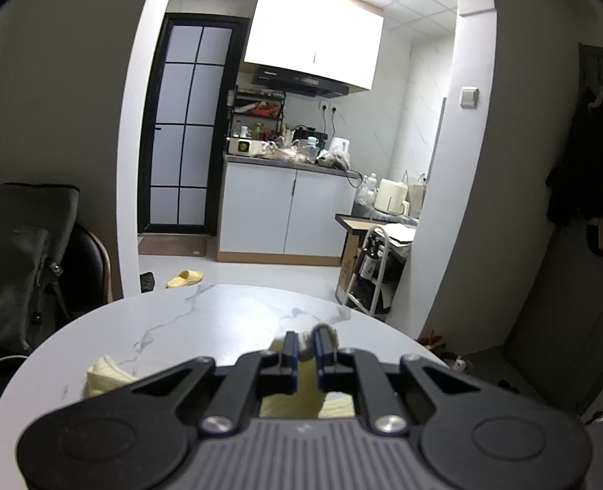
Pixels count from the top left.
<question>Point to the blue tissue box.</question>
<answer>I don't see any blue tissue box in this image.</answer>
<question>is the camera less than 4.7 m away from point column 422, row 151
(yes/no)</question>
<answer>Yes.</answer>
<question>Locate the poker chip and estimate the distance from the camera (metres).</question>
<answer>This photo doesn't show any poker chip.</answer>
